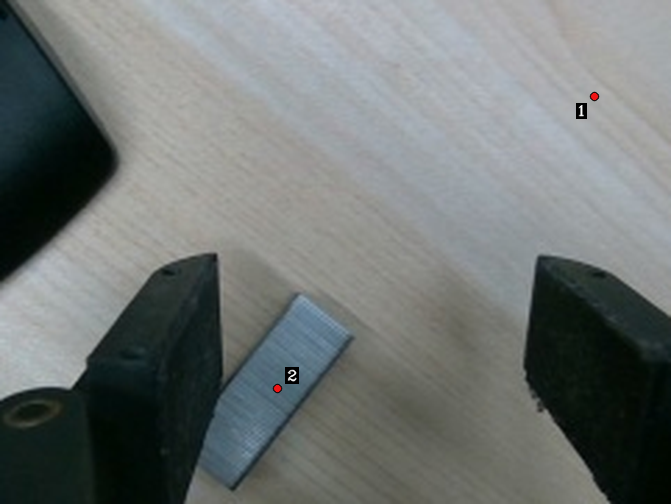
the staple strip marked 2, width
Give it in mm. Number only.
13

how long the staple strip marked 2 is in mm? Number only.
37

